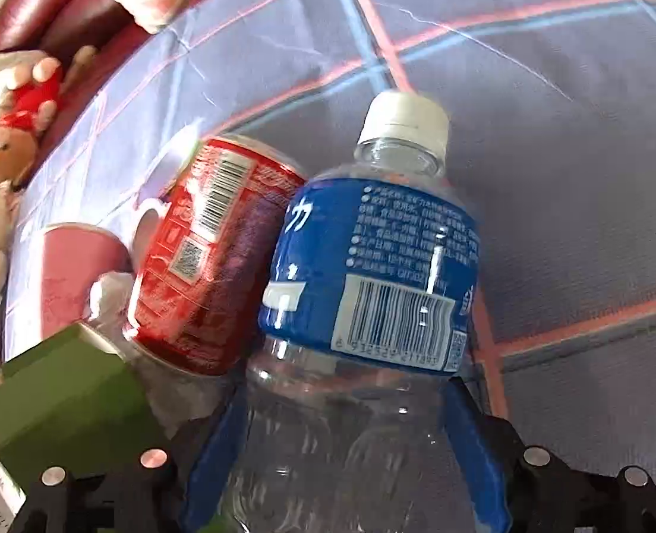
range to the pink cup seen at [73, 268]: 7.1in
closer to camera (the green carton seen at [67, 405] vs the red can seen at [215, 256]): the green carton
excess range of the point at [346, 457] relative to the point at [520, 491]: 1.2in
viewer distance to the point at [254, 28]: 10.0in
